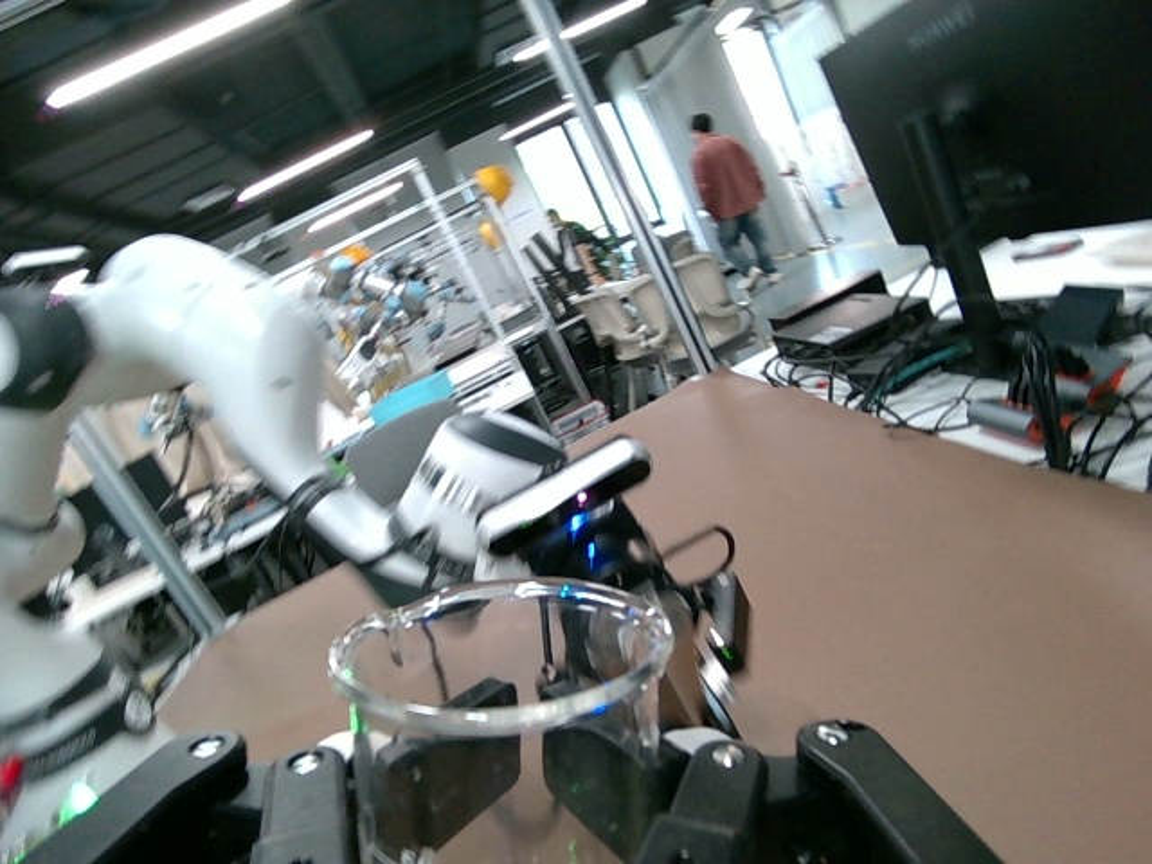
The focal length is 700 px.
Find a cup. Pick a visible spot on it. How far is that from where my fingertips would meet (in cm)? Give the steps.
Where the fingertips would meet: pixel (534, 688), depth ≈ 16.4 cm
Cup: pixel (506, 711), depth ≈ 9.8 cm
Ahead = object depth − fingertip depth = 9.8 − 16.4 = -6.6 cm
Right of the fingertips ≈ 0.1 cm
Down from the fingertips ≈ -2.1 cm
Total distance = √(ahead² + right² + down²) = √((-6.6)² + 0.1² + (-2.1)²) = 6.9 cm
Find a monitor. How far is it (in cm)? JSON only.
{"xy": [998, 116], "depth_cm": 78.0}
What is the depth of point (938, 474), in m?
0.705
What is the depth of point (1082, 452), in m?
0.627
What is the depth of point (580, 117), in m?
1.344
